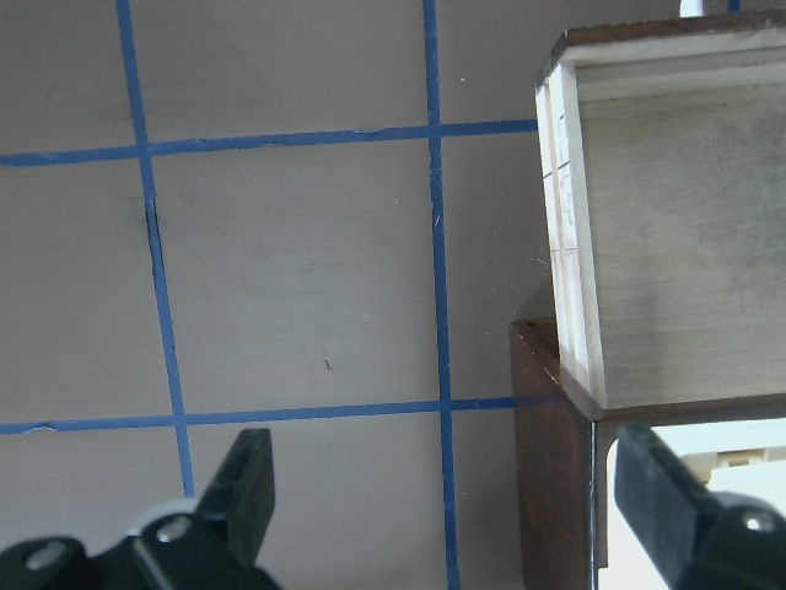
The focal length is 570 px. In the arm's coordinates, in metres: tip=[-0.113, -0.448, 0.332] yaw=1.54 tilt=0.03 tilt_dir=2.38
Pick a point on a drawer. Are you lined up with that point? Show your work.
Drawer: at (676, 247)
Spot straight below the gripper: (418, 267)
Error right in the image ≈ 0.162 m
Error up in the image ≈ 0.025 m
Image right, in the arm's axes = (cos(yaw), sin(yaw)) = (cos(1.54), sin(1.54)) = (0.031, 1.000)
Image up, in the arm's axes = (-sin(yaw), cos(yaw)) = (-1.000, 0.031)
Move = error right × image right + error up × image up = 0.162 × (0.031, 1.000) + 0.025 × (-1.000, 0.031) = (-0.020, 0.163) m
New position = tip + move = (-0.113, -0.448) + (-0.020, 0.163) = (-0.133, -0.285) m
Distance to move = √((-0.020)² + 0.163²) = 0.164 m
Lined up (within 0.02 m)? 0.164 ≥ 0.02, so no
